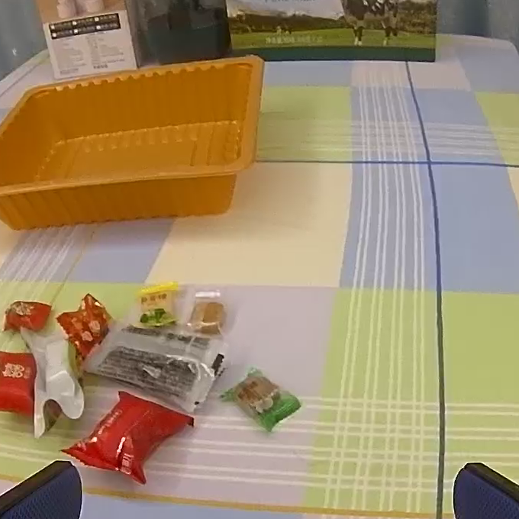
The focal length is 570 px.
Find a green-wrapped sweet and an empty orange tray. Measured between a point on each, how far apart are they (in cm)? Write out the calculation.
Green-wrapped sweet: at (262, 402), depth ≈ 33.3 cm
Empty orange tray: at (87, 204), depth ≈ 47.2 cm
Difference in the image plane ≈ 21.7 cm
Depth difference = 47.2 − 33.3 = 13.9 cm
Straight-line distance = √(difference in the image plane² + depth difference²) = √(21.7² + 13.9²) = 25.8 cm
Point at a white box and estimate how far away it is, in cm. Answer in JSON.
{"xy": [91, 9], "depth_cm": 68.7}
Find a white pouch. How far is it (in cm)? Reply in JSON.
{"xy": [56, 383], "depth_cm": 33.7}
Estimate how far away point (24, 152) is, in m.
0.549
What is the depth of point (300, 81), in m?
0.665
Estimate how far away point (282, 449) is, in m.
0.328
